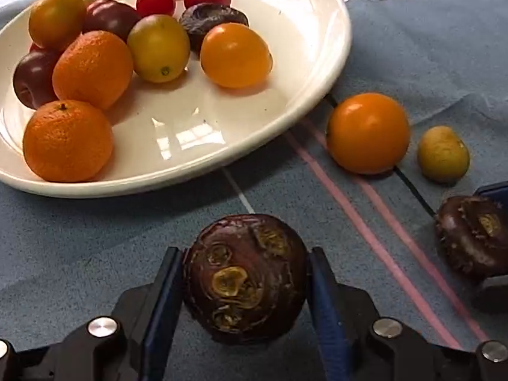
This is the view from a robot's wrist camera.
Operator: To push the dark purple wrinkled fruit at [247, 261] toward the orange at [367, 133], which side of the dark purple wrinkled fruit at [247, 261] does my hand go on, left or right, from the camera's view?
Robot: left
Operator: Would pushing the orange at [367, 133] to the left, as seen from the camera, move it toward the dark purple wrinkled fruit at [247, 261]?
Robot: yes
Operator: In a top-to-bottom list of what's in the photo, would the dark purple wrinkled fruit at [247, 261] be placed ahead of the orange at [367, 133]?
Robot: no
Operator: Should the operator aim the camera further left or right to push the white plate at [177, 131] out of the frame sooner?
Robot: right
